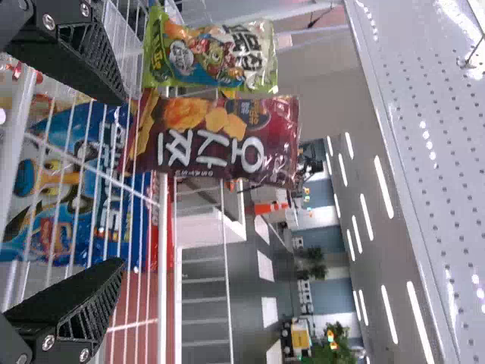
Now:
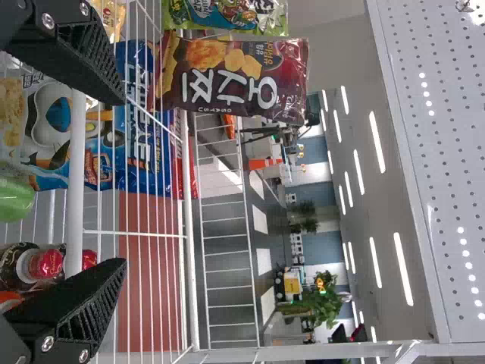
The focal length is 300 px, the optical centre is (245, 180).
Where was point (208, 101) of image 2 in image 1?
[186, 164]
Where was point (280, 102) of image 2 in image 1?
[267, 165]
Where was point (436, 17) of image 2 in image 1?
[437, 74]
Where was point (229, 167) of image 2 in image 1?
[229, 215]
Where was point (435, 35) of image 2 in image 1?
[437, 91]
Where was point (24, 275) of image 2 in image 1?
out of view
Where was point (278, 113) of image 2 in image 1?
[265, 176]
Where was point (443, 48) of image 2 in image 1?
[446, 103]
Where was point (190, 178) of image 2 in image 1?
[167, 249]
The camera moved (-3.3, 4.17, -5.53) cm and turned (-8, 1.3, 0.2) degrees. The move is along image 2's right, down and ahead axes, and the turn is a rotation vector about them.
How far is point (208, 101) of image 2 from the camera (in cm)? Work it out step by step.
In image 1: (186, 164)
Lens distortion: small
Corrected for the turn = (186, 164) rotated by (8, -1.3, -0.2) degrees = (178, 121)
Disparity in x = 178 - 208 = -30 px
Pixels from centre = 178 - 245 = -67 px
Depth = (focal length × move right - pixels from centre × move ahead) / disparity = (300 × (-3.3) - (-67) × (-5.53)) / (-30) = (-990 - 370.51) / (-30) = -1360.51 / (-30) = 45.4 cm
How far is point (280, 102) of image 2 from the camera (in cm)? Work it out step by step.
In image 1: (267, 165)
Lens distortion: small
Corrected for the turn = (267, 165) rotated by (8, -1.3, -0.2) degrees = (260, 122)
Disparity in x = 260 - 280 = -20 px
Pixels from centre = 260 - 245 = 15 px
Depth = (focal length × move right - pixels from centre × move ahead) / disparity = (300 × (-3.3) - 15 × (-5.53)) / (-20) = (-990 - (-82.95)) / (-20) = -907.05 / (-20) = 45.4 cm
